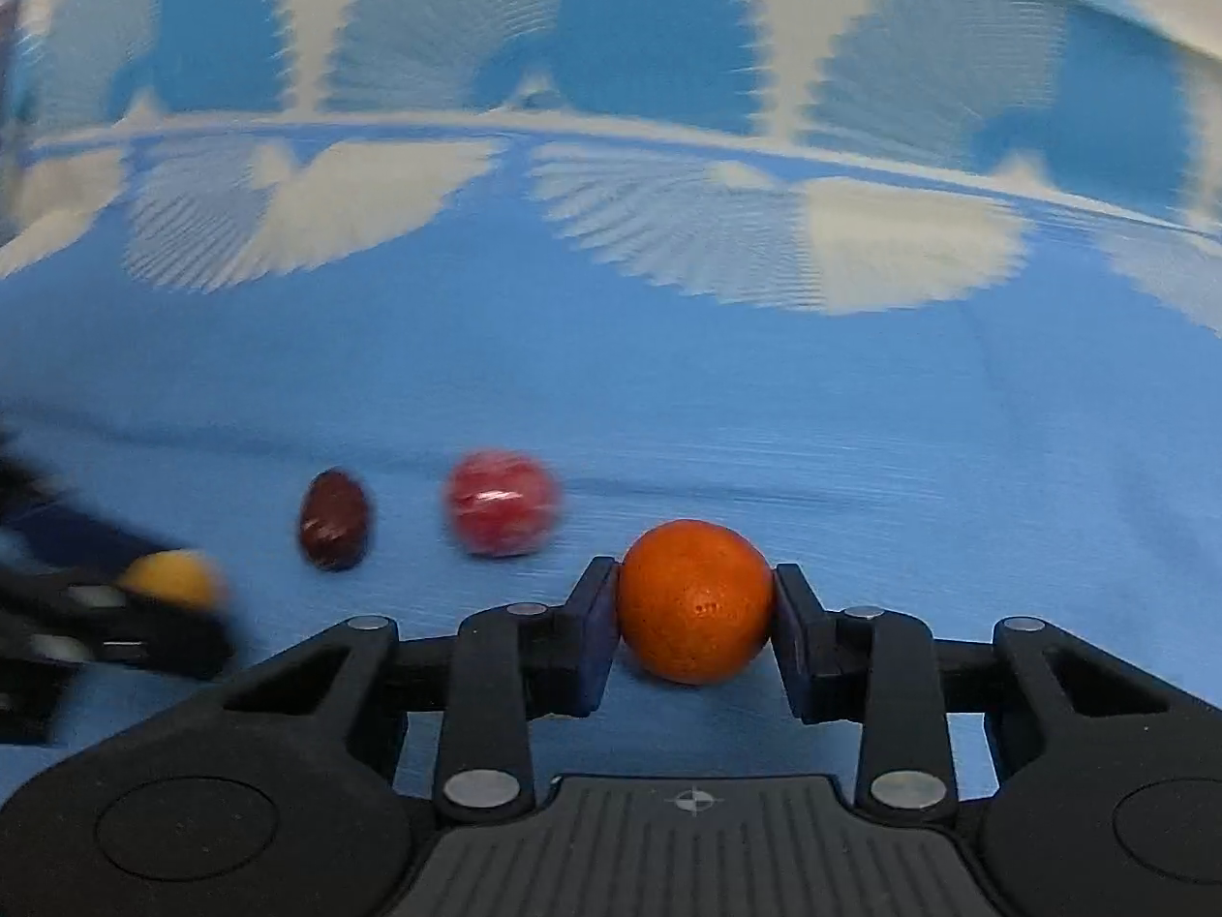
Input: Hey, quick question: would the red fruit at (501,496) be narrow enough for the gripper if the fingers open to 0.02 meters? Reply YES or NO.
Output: NO.
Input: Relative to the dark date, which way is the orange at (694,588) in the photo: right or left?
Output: Right.
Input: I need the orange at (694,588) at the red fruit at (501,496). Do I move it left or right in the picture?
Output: Left.
